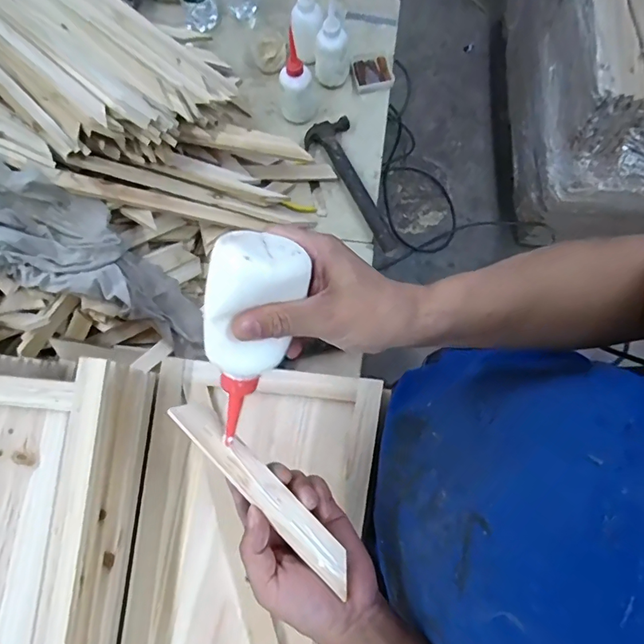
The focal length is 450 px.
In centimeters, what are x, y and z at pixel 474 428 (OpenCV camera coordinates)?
(12.1, 8.4, 35.6)

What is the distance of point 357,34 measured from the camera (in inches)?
34.41

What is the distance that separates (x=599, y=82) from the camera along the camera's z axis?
3.282 ft

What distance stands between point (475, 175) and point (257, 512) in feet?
4.70

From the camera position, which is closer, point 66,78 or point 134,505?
point 134,505

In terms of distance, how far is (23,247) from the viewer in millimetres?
614

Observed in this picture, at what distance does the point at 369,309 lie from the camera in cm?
30.6

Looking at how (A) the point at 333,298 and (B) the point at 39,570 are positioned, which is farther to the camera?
(B) the point at 39,570

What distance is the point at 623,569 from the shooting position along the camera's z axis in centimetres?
20.9

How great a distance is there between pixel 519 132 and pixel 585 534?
1442 millimetres

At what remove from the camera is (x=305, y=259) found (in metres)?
0.30

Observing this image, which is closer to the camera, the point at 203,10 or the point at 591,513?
the point at 591,513

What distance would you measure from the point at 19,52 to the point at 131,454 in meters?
0.67

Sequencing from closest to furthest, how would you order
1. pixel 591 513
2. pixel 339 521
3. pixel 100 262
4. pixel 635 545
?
pixel 635 545 → pixel 591 513 → pixel 339 521 → pixel 100 262

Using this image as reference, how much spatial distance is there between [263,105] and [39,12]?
0.39 m

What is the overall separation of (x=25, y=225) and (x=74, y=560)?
462 millimetres

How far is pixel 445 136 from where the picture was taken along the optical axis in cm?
156.1

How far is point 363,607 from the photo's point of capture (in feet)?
1.14

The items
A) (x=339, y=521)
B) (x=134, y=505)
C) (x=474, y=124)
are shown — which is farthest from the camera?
(x=474, y=124)

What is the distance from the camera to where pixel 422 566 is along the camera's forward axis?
34.8cm

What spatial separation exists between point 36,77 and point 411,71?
1.34 metres

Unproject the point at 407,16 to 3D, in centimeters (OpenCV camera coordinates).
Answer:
(32.0, -114.8, 168.3)

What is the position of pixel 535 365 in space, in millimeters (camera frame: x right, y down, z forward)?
(166, 34, 348)
